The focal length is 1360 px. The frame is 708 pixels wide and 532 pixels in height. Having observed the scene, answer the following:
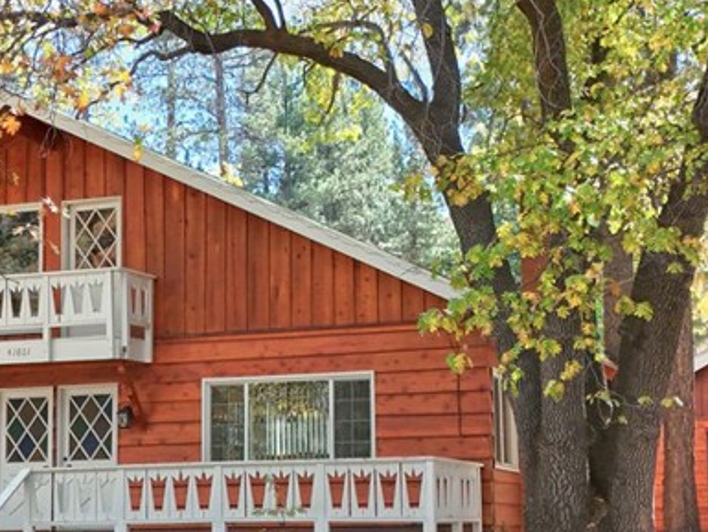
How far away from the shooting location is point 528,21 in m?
12.6

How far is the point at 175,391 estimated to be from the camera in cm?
1650

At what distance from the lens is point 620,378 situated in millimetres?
12952

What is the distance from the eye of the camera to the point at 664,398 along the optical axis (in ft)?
42.1

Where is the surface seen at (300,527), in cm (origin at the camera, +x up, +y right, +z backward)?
(-285, -58, -1470)

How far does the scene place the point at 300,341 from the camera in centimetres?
1612

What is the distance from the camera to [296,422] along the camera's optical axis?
53.0 feet

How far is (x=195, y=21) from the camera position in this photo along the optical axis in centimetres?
1247

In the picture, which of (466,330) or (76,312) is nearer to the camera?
(466,330)

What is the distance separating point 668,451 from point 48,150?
1224 cm

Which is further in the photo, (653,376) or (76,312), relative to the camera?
(76,312)

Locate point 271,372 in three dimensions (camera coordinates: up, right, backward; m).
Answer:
(-1.28, -0.99, -16.20)

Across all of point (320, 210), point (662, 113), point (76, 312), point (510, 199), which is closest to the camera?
point (510, 199)

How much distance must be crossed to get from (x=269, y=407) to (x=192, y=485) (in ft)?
6.23

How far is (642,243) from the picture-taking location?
1090 cm

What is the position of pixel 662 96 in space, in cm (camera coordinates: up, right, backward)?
(151, 277, -1226)

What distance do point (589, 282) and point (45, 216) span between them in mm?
8806

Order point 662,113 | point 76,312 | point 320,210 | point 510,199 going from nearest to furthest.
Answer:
1. point 510,199
2. point 662,113
3. point 76,312
4. point 320,210

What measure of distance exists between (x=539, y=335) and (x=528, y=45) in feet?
11.0

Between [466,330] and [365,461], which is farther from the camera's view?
[365,461]

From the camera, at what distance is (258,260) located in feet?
54.2

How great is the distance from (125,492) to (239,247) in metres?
3.49

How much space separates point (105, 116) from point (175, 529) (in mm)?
4941
